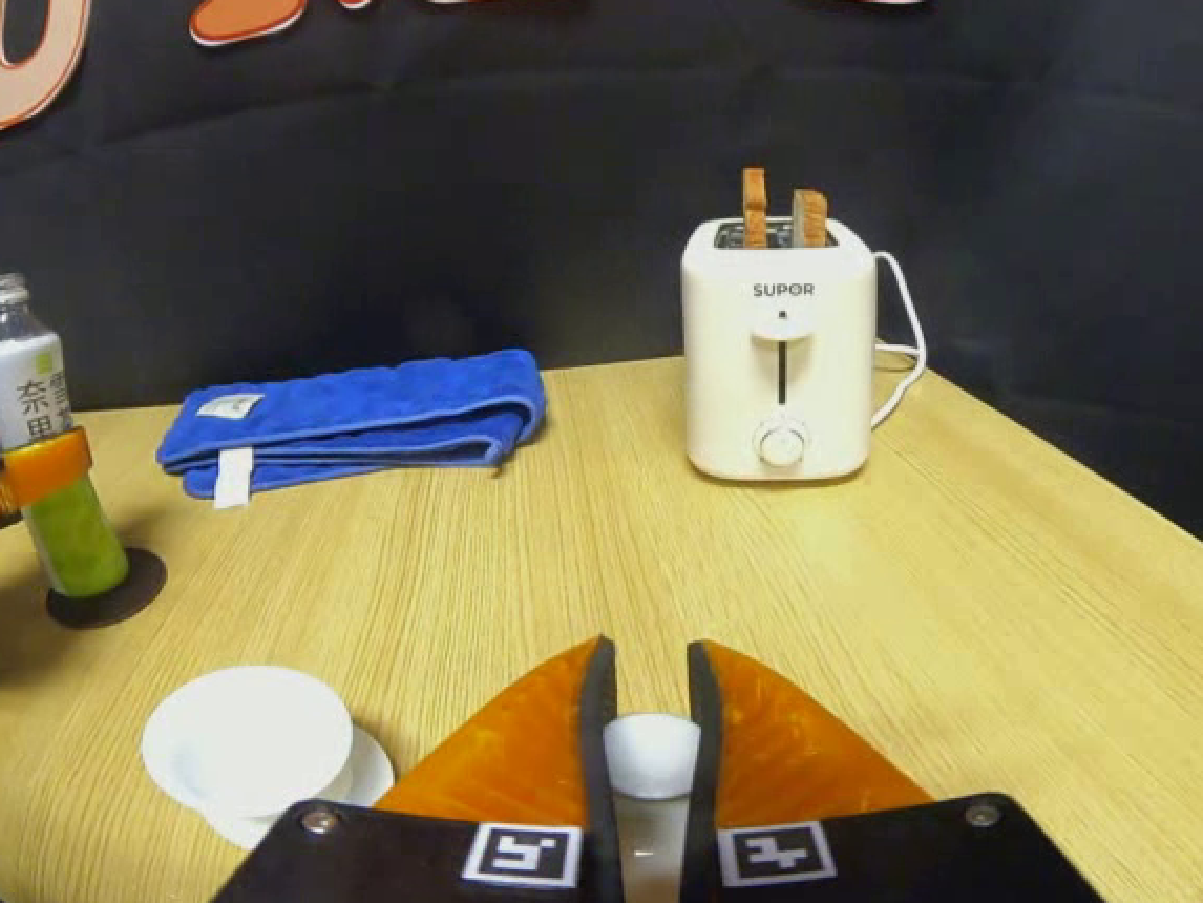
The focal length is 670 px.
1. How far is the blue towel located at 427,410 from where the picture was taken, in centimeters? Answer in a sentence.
The blue towel located at 427,410 lies at roughly 54.4 centimeters from the camera.
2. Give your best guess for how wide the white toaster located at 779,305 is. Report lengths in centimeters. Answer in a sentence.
For the white toaster located at 779,305, the width is 12.3 centimeters.
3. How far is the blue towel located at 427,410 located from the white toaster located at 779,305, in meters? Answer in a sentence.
Measured in 3D, the distance from the blue towel located at 427,410 to the white toaster located at 779,305 is 0.311 meters.
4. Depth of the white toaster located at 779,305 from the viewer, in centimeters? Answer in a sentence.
The depth of the white toaster located at 779,305 is 40.4 centimeters.
